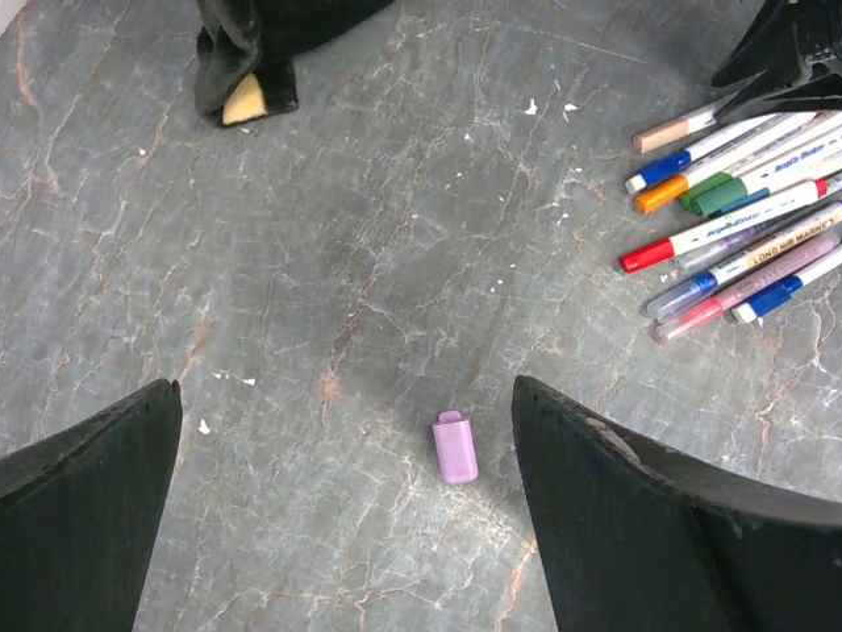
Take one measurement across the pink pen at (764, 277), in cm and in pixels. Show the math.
Physical size ≈ 12.1 cm
Edge pixels: (656, 338), (836, 237)
Size in the image = √((836 − 656)² + (338 − 237)²) = 206 px
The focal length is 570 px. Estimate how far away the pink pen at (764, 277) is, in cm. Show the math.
Distance from the camera = focal length × physical size / size in the image = 570 × 12.1 / 206 = 33.5 cm
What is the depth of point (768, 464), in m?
0.356
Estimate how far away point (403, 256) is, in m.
0.388
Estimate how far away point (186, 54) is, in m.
0.411
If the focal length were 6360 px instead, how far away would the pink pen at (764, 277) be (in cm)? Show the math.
Distance from the camera = focal length × physical size / size in the image = 6360 × 12.1 / 206 = 373.6 cm
